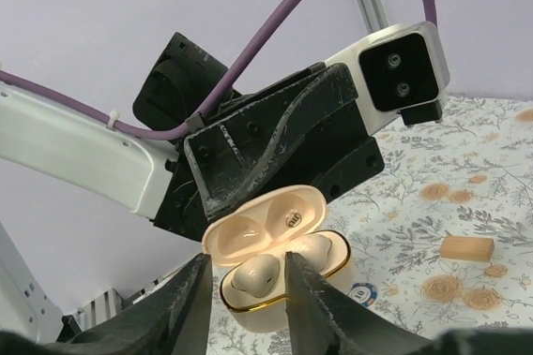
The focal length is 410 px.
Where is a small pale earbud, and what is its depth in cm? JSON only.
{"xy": [255, 275], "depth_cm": 14.8}
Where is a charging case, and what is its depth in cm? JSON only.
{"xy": [282, 216], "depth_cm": 16.3}
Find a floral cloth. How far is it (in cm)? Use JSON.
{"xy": [520, 174], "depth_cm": 51.0}
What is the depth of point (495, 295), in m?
0.391
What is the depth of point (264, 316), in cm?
15.0
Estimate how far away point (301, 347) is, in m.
0.113
